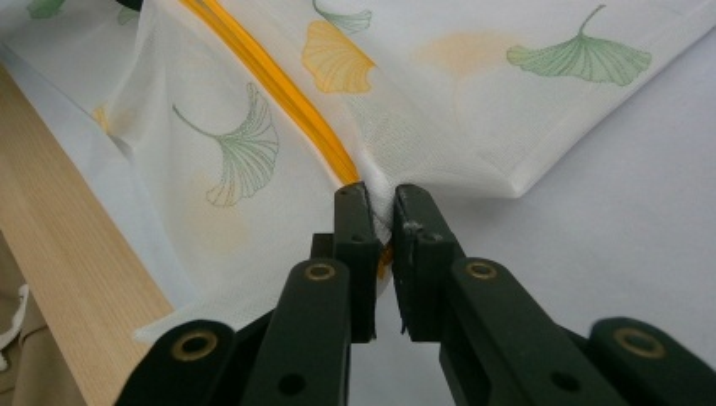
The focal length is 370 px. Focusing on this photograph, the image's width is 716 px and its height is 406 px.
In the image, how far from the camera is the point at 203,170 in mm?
191

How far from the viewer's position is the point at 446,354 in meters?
0.076

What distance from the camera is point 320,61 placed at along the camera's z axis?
0.146 metres

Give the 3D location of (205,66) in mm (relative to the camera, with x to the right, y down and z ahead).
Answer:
(-77, -68, 184)

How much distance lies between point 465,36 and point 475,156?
7.2 centimetres

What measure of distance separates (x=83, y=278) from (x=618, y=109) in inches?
11.41

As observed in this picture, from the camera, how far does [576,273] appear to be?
0.449ft

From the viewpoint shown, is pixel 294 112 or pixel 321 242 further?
pixel 294 112

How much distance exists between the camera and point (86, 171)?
8.81 inches

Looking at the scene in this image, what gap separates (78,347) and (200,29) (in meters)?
0.180

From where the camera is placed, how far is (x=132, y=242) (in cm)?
19.3

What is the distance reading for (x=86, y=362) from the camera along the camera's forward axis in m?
0.194

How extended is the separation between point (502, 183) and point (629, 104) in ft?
0.215

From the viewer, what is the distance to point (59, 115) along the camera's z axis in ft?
0.822

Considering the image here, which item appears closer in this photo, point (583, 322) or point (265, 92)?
point (583, 322)

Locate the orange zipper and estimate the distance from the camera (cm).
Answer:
[279, 93], 15.1 cm

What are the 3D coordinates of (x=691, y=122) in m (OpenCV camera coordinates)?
(0.135, -0.032, 0.147)

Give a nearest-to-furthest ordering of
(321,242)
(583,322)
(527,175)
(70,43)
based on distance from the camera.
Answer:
1. (321,242)
2. (583,322)
3. (527,175)
4. (70,43)
